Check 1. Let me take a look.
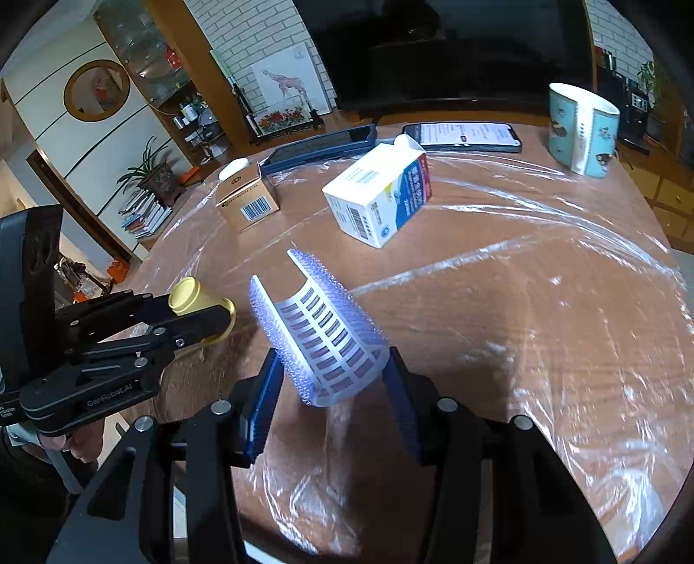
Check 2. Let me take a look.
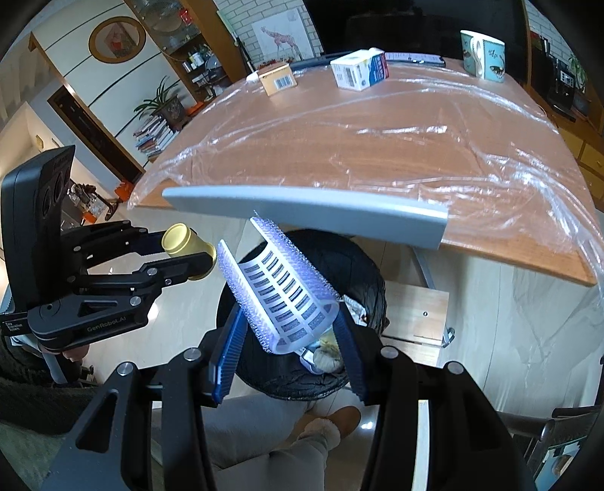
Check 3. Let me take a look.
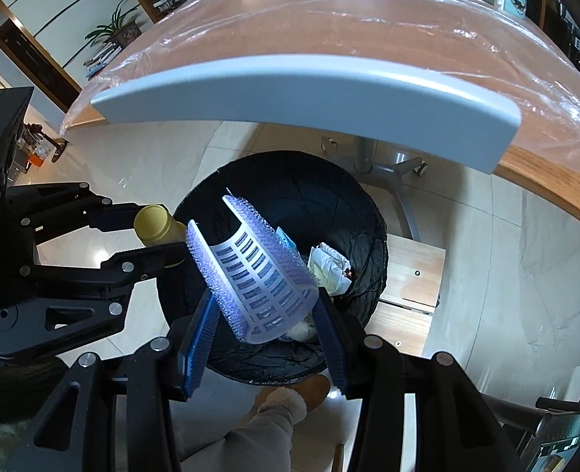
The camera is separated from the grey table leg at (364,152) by 70.5 cm.
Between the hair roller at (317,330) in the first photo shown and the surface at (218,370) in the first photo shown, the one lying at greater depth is the surface at (218,370) in the first photo shown.
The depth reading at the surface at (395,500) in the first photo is 10.3 cm.
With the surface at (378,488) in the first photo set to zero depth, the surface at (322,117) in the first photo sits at 122.0 cm.
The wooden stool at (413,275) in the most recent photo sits 41.5 cm from the camera.
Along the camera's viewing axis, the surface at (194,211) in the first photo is 38.1 cm out.
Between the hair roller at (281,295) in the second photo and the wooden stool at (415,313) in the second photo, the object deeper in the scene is the wooden stool.
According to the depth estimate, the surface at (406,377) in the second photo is 6.1 cm from the camera.
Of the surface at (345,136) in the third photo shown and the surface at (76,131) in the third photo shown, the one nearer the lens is the surface at (76,131) in the third photo shown.
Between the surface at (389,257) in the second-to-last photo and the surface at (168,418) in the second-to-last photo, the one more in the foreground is the surface at (168,418) in the second-to-last photo.
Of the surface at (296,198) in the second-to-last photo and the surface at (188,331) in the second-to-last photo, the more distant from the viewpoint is the surface at (188,331) in the second-to-last photo.
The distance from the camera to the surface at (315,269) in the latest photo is 36.8 cm.
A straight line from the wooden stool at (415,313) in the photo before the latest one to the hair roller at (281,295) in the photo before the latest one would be 44.1 cm long.
